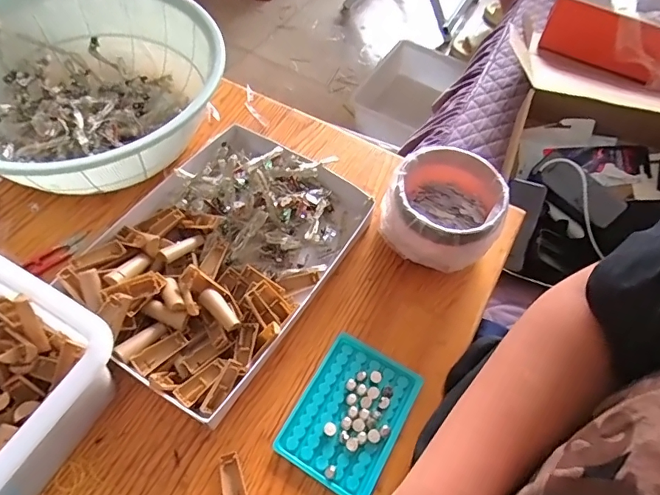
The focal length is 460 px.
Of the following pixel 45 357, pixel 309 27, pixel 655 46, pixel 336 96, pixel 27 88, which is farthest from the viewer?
pixel 309 27

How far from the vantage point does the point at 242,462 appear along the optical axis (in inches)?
16.19

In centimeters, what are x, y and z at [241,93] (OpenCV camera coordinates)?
(-12.9, -22.4, 66.3)

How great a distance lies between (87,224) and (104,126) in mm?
126

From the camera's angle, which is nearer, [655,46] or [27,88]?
[27,88]

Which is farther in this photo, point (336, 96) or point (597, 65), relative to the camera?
point (336, 96)

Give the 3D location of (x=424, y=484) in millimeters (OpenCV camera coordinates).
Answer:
(62, 156, 299)

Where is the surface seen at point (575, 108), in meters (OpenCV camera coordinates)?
(0.374, -0.211, 0.692)

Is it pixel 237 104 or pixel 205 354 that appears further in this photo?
pixel 237 104

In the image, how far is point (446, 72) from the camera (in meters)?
1.455

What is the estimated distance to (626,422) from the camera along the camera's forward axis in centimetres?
22.9

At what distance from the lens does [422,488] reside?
299 mm

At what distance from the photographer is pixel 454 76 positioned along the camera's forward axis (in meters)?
1.462

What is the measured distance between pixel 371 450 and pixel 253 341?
0.485ft

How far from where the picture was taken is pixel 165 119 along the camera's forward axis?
595 millimetres

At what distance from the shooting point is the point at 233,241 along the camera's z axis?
500 millimetres

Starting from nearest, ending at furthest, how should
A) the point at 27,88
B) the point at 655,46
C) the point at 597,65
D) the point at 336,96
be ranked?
the point at 27,88 → the point at 655,46 → the point at 597,65 → the point at 336,96

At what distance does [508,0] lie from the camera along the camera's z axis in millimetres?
1491

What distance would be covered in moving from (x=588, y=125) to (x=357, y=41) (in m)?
1.069

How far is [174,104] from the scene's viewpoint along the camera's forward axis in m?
0.620

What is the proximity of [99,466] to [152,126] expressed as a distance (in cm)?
39.7

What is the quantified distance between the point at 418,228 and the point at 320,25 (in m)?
1.373

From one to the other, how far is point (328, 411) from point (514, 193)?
43.3cm
